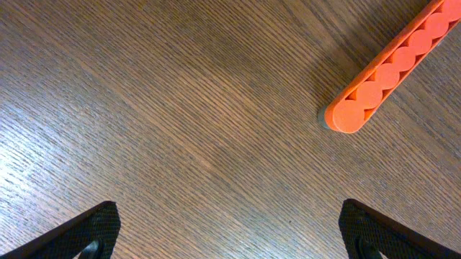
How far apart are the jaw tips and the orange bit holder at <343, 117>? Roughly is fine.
3 inches.
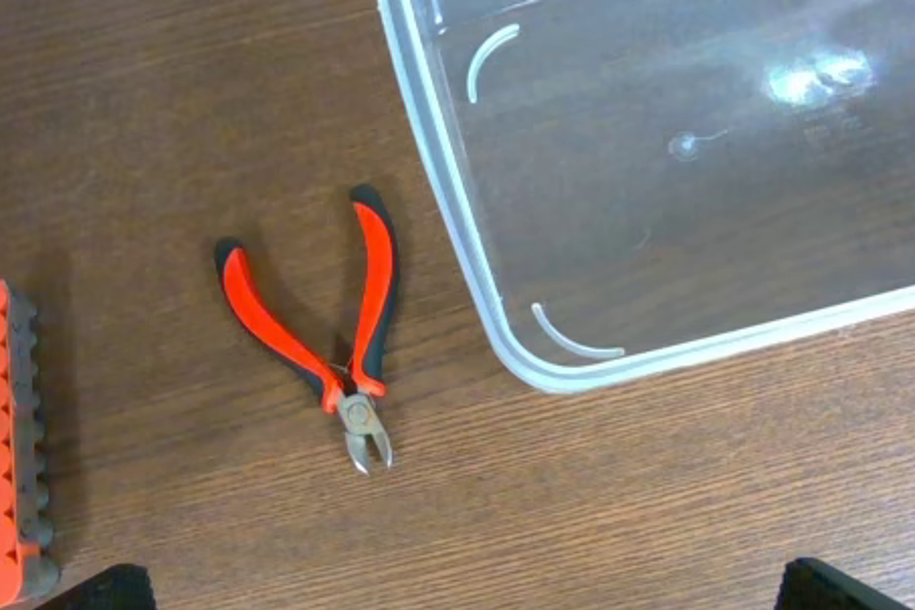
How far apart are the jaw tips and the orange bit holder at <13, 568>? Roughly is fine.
8 inches.
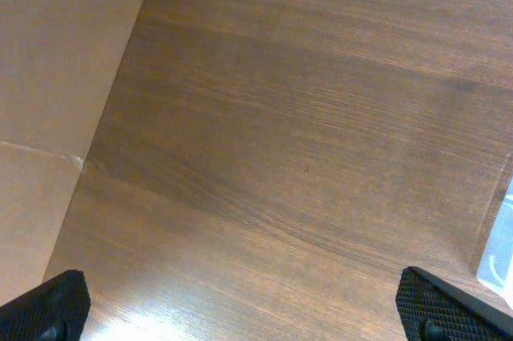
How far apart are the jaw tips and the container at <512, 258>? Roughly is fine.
13 inches.
